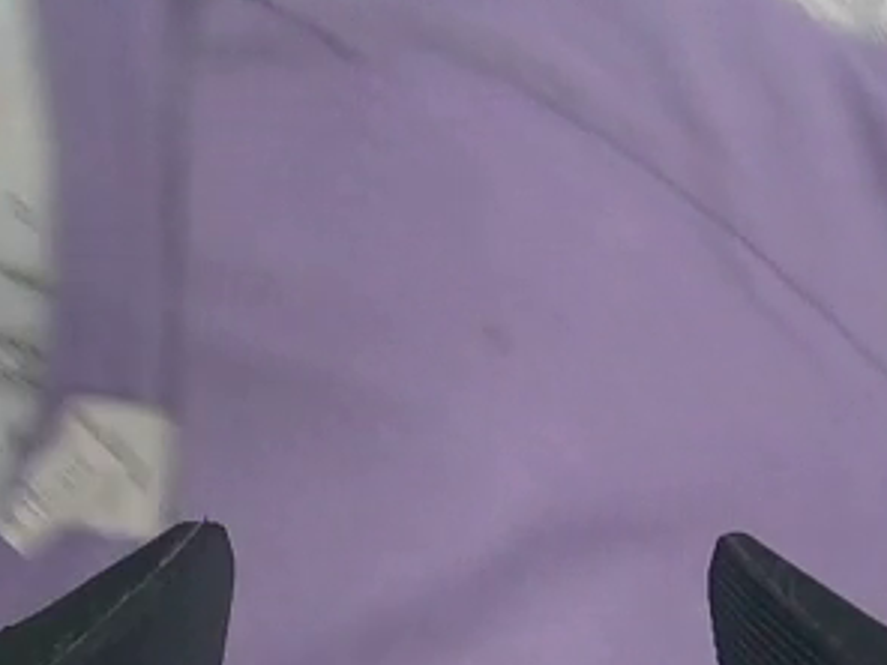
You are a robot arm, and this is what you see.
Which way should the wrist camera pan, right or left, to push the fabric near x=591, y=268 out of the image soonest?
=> left
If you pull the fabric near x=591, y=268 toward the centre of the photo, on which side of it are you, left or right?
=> left
